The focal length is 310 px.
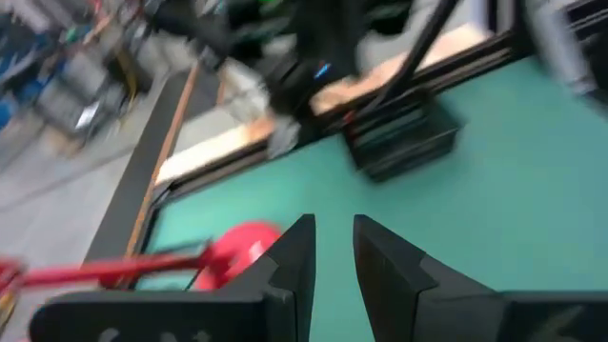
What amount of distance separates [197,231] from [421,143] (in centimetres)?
38.4

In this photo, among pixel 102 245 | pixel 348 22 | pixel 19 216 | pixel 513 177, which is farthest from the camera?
pixel 19 216

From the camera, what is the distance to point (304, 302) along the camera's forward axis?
0.06 m

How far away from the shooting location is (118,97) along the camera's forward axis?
3743 millimetres

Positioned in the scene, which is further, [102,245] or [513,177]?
[102,245]

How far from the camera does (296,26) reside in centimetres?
26.9

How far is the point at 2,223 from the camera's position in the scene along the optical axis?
2.99 m

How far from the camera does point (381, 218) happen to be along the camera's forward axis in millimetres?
389

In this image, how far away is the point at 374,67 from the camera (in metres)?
0.61

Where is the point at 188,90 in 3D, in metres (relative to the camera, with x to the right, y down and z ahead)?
(-1.221, -0.845, 3.270)

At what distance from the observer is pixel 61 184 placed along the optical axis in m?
3.07

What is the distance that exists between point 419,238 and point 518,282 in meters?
0.10

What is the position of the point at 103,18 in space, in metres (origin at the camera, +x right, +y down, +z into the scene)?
(-2.322, -1.766, 3.577)

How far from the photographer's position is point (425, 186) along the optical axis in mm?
390

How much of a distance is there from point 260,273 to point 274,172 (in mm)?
473

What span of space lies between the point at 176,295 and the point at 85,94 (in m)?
4.51

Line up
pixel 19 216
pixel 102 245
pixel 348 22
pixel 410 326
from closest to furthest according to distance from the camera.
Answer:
pixel 410 326 < pixel 348 22 < pixel 102 245 < pixel 19 216

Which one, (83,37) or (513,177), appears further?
(83,37)

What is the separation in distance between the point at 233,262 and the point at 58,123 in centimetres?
411.0

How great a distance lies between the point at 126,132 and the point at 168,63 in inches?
51.19

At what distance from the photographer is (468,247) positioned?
32.1cm

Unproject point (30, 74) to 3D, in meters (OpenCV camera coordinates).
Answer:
(-2.876, -1.014, 3.260)

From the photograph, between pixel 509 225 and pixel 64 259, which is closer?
pixel 509 225
